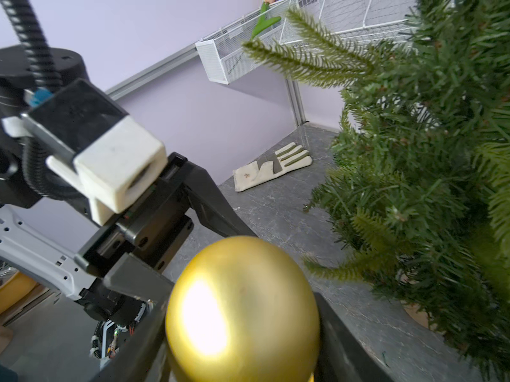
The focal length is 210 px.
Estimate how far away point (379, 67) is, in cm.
15.5
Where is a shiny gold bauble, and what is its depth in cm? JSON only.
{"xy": [242, 322], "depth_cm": 6.3}
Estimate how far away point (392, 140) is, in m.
0.152
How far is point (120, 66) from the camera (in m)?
0.571
